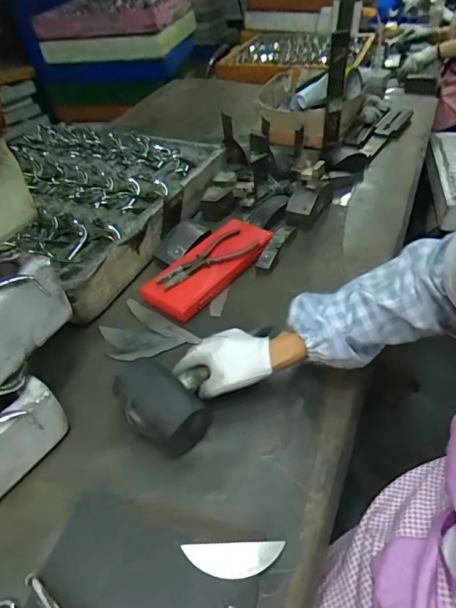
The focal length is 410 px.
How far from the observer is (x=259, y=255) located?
742 millimetres

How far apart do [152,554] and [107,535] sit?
0.179ft

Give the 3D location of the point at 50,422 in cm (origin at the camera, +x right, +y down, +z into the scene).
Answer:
(-20.2, 13.5, 47.1)

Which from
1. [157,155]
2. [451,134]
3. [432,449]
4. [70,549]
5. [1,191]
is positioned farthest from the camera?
[451,134]

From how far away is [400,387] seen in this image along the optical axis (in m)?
1.37

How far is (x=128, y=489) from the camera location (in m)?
0.47

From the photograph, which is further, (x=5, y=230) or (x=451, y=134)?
(x=451, y=134)

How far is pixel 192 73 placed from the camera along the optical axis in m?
2.60

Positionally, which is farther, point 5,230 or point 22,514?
point 22,514

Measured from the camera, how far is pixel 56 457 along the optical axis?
50.2cm

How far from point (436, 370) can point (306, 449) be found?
41.69 inches

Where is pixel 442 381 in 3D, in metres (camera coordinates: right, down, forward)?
(0.707, 0.255, 1.364)

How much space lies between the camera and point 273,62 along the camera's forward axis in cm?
184.2

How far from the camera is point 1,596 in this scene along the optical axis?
0.40 meters

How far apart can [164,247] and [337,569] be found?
0.55m

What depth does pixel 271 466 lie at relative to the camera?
1.558ft

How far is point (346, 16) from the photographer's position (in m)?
1.42

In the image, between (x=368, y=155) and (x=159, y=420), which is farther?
(x=368, y=155)

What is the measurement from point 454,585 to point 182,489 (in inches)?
10.39

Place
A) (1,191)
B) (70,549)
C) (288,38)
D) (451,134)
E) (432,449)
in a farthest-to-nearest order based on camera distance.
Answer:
1. (288,38)
2. (451,134)
3. (432,449)
4. (70,549)
5. (1,191)

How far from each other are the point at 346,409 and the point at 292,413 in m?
0.07

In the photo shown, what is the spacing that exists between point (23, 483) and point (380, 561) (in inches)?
15.62

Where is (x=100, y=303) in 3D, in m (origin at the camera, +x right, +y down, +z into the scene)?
(-0.206, 0.000, 0.666)
